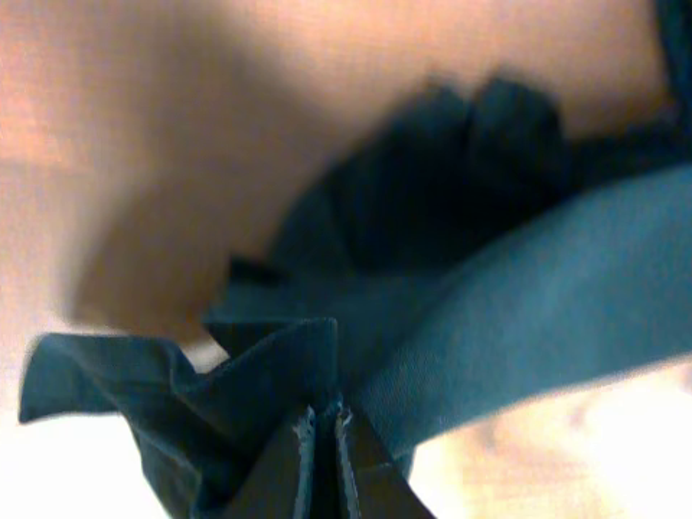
> Who's farther from the camera here, pixel (113, 25) or pixel (374, 108)?
pixel (374, 108)
> Who's farther from the camera here, pixel (499, 62) or pixel (55, 107)?
pixel (499, 62)
> Who's farther from the camera here, pixel (33, 165) or pixel (307, 32)?
pixel (307, 32)
